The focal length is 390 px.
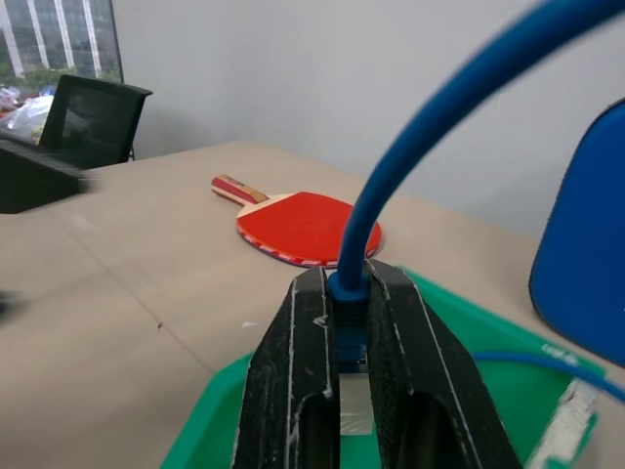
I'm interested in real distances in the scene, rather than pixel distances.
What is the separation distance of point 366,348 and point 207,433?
0.109 m

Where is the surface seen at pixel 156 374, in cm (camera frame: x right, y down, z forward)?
(-10.0, 9.3, 25.4)

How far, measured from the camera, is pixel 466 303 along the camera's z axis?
23.1cm

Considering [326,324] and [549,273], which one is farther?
[549,273]

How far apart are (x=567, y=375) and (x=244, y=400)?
20.8cm

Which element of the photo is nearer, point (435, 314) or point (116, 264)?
point (435, 314)

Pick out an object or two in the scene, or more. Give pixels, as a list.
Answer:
- blue cable [459,106]

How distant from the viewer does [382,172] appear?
65 millimetres

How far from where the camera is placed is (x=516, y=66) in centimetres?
5.0

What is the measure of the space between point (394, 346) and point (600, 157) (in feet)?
0.914

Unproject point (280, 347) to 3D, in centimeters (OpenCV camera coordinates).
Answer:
(-0.5, 1.9, 6.6)

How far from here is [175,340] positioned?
0.284 metres

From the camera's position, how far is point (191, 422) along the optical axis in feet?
0.546

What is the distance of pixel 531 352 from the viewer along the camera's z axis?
0.684ft

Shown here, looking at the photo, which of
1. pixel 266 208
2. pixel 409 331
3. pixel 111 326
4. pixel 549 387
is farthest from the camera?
pixel 266 208

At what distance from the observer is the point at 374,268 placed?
0.086 meters

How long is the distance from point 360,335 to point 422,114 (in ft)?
0.170

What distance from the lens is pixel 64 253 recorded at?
0.392 meters
